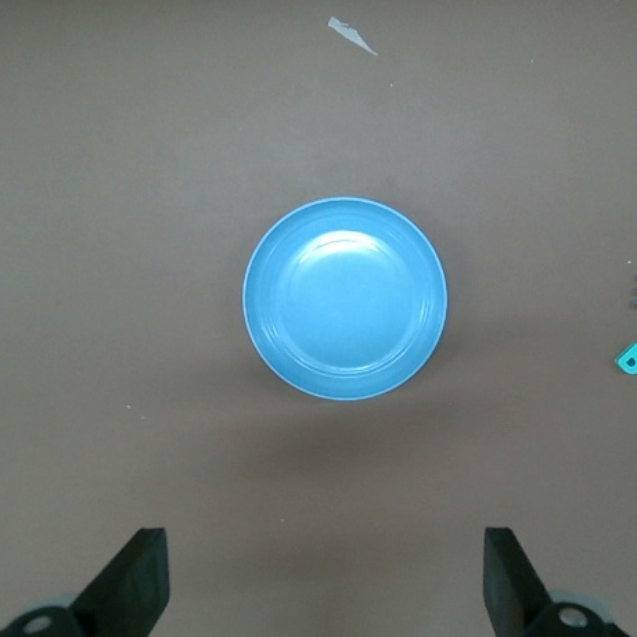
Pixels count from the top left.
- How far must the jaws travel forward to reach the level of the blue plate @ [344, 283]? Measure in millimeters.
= 380
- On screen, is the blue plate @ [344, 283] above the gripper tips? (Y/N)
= Y
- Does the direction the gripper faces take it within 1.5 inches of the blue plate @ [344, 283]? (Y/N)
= N
